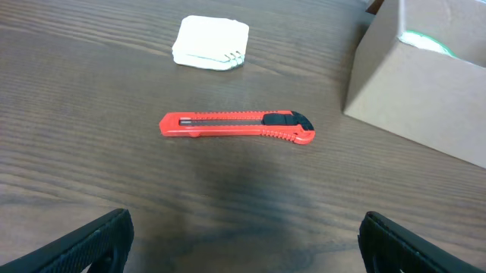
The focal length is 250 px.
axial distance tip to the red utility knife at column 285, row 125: 15 centimeters
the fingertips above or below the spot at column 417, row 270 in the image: above
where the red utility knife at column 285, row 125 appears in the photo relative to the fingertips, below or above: above
